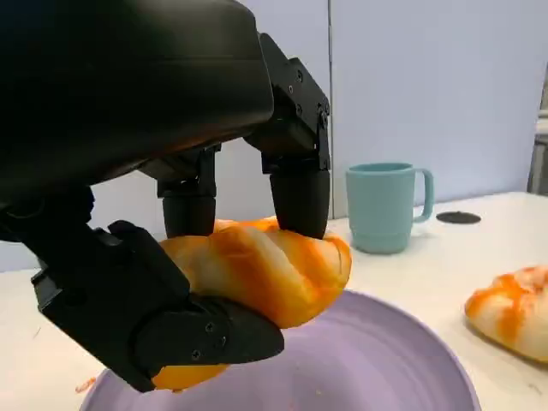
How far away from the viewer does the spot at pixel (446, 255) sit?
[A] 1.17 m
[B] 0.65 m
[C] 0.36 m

C

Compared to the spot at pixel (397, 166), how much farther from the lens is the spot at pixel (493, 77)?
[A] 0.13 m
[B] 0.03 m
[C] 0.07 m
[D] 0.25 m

A

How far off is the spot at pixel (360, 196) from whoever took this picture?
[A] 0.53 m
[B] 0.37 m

B

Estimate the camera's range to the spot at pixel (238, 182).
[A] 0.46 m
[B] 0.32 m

A

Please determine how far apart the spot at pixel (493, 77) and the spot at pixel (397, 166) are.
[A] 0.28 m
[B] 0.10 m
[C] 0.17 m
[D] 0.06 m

A

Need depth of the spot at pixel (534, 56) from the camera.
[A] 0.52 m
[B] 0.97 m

A

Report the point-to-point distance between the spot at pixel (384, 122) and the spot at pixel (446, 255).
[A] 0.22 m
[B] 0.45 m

A

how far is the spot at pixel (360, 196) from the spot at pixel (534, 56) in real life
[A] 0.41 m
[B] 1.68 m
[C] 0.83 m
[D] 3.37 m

A

